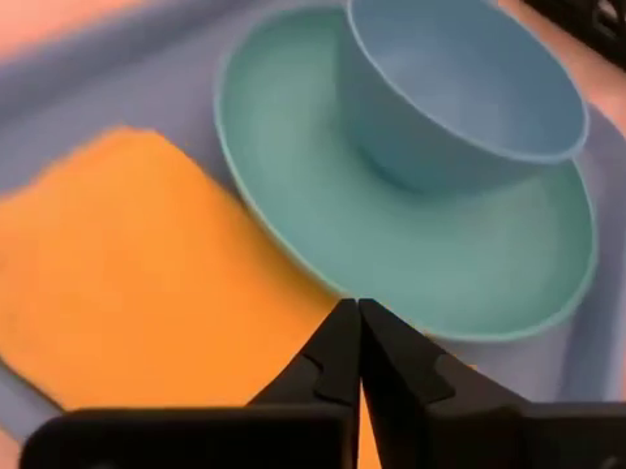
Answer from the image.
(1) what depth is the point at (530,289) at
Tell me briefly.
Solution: Roughly 25 cm.
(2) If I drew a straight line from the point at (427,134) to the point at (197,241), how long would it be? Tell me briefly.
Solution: About 12 cm apart.
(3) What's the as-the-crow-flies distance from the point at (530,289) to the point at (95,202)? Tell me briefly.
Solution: They're about 24 cm apart.
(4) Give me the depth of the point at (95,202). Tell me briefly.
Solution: 19 cm.
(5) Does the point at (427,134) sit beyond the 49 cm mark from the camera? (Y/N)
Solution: N
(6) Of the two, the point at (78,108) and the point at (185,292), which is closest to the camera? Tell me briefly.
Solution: The point at (185,292).
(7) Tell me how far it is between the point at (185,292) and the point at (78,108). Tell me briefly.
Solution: Approximately 12 cm.
